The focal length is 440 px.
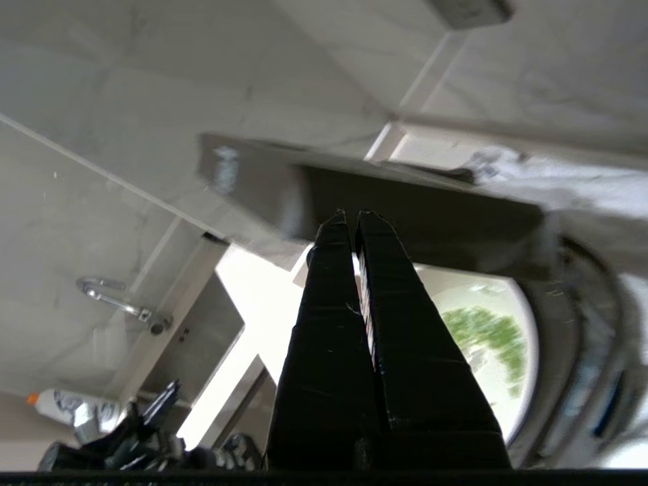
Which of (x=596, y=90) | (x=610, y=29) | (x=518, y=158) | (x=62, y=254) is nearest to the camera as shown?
(x=610, y=29)

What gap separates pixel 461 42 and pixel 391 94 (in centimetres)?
28.5

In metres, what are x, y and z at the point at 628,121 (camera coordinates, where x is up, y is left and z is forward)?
(0.124, -0.311, 0.437)

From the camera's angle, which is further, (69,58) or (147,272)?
(147,272)

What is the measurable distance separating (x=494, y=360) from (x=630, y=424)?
0.13 metres

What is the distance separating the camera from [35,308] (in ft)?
4.19

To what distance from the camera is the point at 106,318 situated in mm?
1372

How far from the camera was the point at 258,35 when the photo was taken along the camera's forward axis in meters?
0.76

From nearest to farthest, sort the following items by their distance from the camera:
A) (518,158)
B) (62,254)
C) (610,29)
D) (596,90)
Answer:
(610,29) < (596,90) < (518,158) < (62,254)

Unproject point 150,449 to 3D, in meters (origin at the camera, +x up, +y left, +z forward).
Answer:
(-0.318, 0.268, 0.663)

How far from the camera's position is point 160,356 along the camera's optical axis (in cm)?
143.6

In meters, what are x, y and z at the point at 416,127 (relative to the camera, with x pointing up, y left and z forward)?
(0.219, -0.176, 0.822)

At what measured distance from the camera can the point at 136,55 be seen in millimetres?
691

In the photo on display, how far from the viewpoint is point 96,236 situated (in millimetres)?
1266

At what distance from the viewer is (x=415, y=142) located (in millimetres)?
855

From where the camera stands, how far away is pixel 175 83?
73.0cm

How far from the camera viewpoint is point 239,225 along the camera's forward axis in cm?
85.7

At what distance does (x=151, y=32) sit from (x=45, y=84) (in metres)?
0.18

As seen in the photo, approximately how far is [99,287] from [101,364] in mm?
283

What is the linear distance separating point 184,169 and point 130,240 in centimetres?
63.6

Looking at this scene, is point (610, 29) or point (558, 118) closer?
point (610, 29)

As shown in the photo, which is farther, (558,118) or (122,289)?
(122,289)

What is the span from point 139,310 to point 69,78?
0.89m
